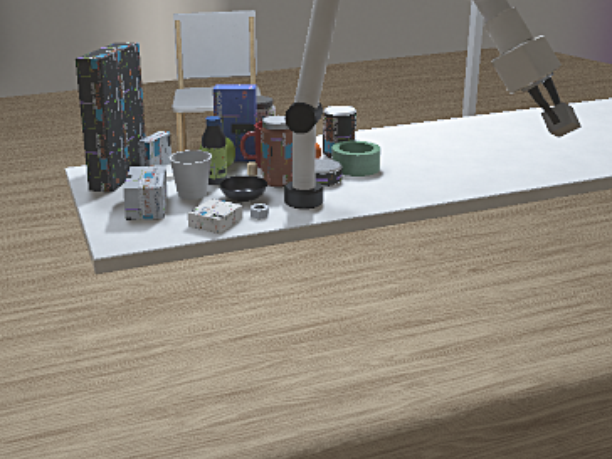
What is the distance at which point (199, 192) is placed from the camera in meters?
1.408

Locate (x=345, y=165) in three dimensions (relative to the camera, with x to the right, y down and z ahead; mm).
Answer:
(81, -139, 1540)

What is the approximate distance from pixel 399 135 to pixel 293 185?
20.97 inches

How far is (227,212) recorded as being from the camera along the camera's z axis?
1281 millimetres

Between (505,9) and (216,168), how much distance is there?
2.058ft

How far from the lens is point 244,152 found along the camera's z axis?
1571mm

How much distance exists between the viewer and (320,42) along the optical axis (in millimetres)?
1249

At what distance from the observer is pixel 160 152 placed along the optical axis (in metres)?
1.567

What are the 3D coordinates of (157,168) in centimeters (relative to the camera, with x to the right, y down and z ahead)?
(-29.7, -12.1, 138.7)

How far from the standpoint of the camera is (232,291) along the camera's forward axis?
2633 mm

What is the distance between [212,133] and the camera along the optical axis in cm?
144.7

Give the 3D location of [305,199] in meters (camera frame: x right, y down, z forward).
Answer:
(-0.005, -0.060, 1.361)

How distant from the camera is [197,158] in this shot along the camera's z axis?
1.444m

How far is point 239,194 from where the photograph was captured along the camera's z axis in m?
1.369

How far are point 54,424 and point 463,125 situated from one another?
4.475 feet
